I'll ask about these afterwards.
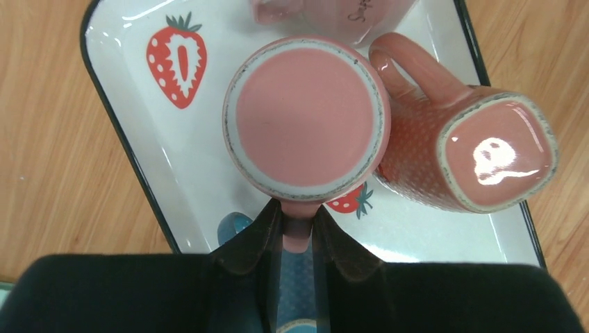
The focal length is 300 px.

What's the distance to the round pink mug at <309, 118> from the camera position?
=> approx. 0.105 m
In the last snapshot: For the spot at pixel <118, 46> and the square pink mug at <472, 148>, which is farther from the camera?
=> the spot at pixel <118, 46>
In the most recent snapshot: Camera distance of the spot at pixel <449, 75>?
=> approx. 0.143 m
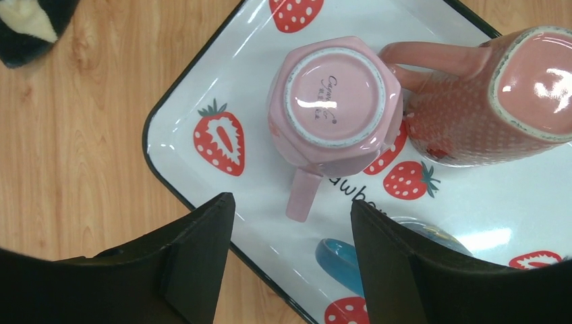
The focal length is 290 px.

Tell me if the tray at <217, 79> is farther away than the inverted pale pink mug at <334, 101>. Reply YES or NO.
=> YES
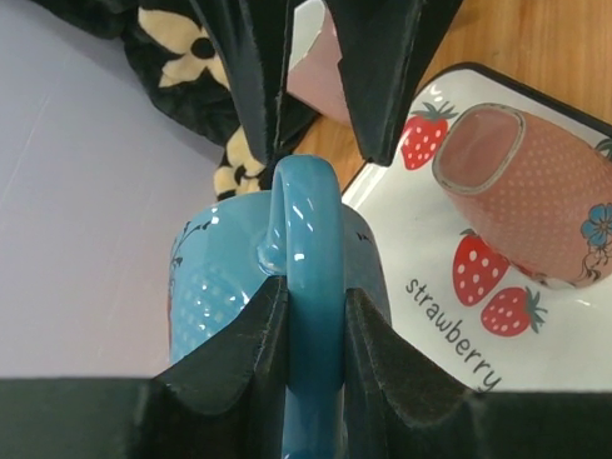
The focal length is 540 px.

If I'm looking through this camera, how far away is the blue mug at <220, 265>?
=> approx. 0.169 m
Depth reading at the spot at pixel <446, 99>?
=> approx. 0.454 m
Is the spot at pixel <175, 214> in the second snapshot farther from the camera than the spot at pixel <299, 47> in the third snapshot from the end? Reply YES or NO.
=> YES
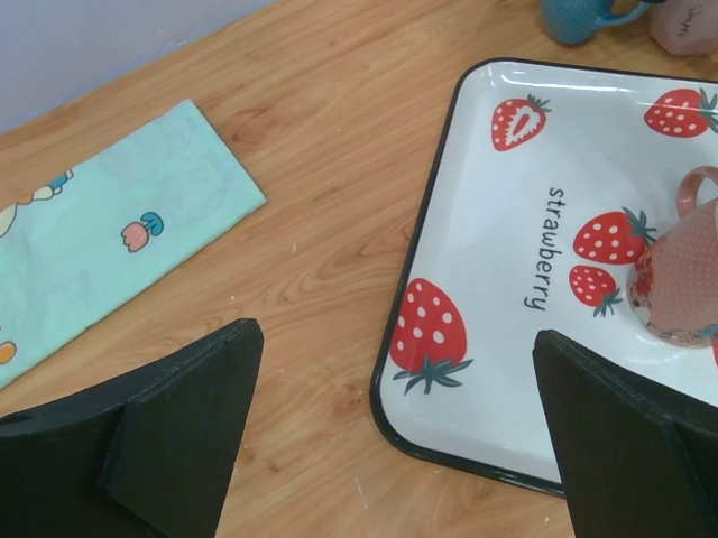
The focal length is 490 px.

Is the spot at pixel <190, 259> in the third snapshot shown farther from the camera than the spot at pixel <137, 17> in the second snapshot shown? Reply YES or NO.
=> NO
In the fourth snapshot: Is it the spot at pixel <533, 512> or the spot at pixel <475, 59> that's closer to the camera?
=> the spot at pixel <533, 512>
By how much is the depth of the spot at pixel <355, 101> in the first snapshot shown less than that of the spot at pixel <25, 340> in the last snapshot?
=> 0.318 m
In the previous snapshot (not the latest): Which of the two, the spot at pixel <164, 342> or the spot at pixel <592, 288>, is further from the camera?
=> the spot at pixel <164, 342>
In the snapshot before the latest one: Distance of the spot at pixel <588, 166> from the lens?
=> approx. 0.267 m
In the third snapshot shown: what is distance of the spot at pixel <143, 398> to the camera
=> approx. 0.035 m
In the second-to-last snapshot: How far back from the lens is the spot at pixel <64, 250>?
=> approx. 0.611 m
